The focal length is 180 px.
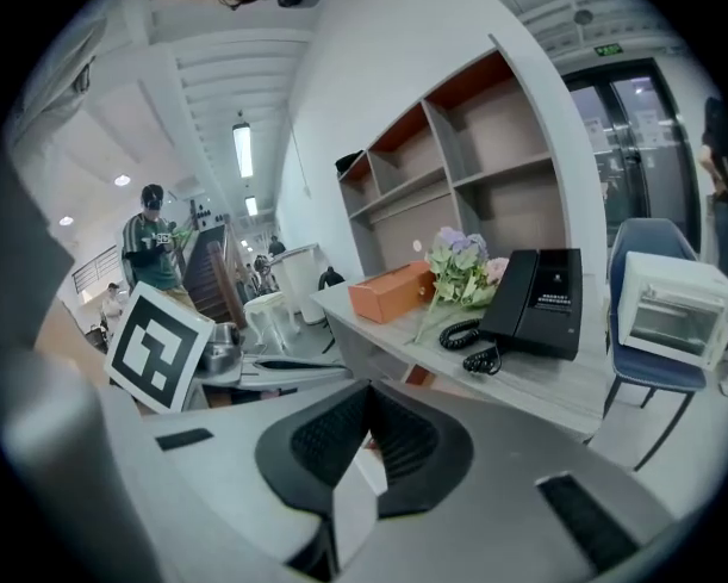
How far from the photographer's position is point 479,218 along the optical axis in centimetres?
46.8

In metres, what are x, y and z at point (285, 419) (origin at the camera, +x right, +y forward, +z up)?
(-0.032, 0.060, -0.052)

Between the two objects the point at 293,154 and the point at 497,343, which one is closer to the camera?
the point at 497,343

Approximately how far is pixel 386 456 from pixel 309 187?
6.688 ft

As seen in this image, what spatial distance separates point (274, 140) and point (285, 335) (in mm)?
2866

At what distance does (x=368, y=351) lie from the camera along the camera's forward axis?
1.032m

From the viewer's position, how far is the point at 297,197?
212.1cm

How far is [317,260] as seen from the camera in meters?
2.126

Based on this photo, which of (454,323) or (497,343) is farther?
(454,323)

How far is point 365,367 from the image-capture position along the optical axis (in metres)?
1.039

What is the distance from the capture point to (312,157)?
53.14 inches

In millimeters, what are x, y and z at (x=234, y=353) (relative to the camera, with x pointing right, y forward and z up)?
(-116, 136, -55)

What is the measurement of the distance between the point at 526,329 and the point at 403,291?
0.855 feet

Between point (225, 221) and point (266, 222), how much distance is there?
942 mm

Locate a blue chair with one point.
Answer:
(658,368)

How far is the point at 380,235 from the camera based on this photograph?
94.7 centimetres

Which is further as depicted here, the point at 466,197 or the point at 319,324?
the point at 319,324

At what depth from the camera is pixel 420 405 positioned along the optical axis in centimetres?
7.2
